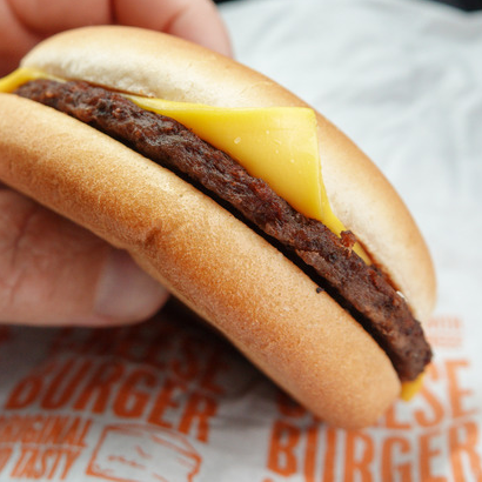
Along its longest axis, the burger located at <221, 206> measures 10cm.
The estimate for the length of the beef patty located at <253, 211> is 9cm.
